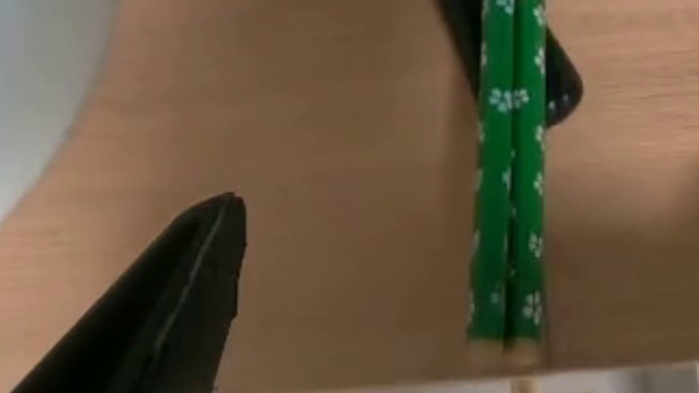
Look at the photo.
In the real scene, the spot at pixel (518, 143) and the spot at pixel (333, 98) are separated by 50 millimeters, point to point.
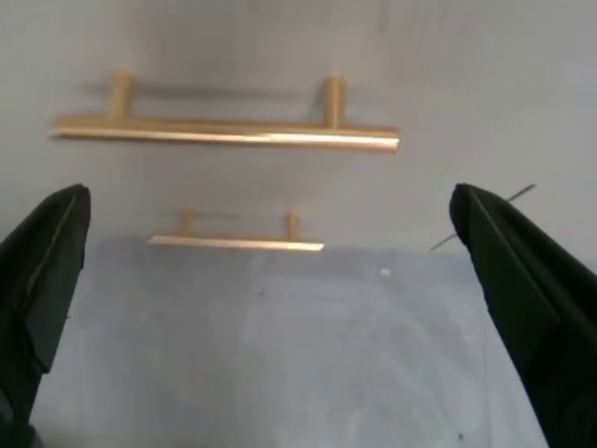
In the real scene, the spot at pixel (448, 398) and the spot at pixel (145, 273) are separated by 429 millimeters, point to point.
